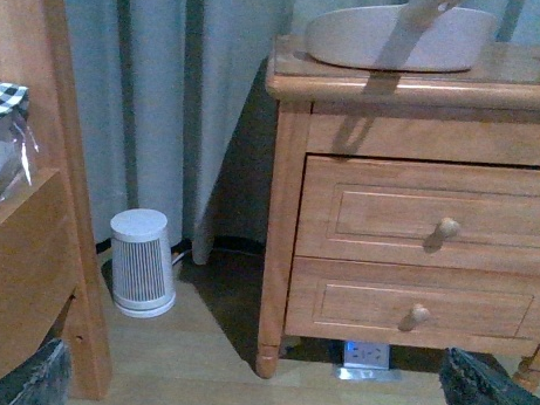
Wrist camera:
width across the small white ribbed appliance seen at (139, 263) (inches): 5
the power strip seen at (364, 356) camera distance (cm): 82
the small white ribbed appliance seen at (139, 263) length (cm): 23
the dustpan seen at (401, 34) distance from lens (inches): 20
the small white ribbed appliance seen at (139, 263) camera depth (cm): 92
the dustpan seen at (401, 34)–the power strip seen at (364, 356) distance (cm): 52
